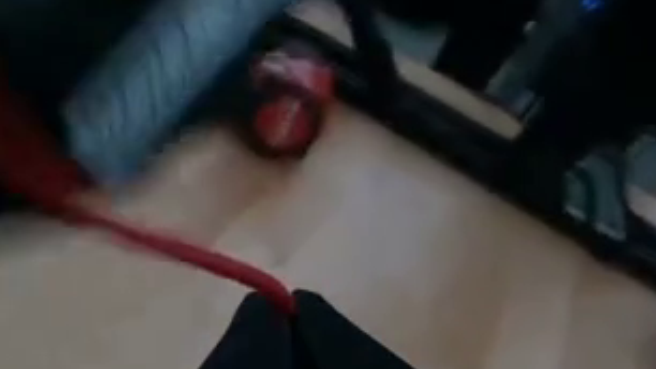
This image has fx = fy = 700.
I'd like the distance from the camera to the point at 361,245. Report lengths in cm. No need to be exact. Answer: I'd estimate 47 cm.
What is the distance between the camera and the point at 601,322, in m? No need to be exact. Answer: Estimated at 0.52 m.
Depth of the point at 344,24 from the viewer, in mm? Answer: Estimated at 706 mm.
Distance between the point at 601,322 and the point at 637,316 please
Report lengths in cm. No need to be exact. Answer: The distance is about 4 cm.
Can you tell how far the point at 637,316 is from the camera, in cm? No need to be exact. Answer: Approximately 55 cm.
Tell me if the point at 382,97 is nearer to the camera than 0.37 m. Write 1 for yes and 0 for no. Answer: 0
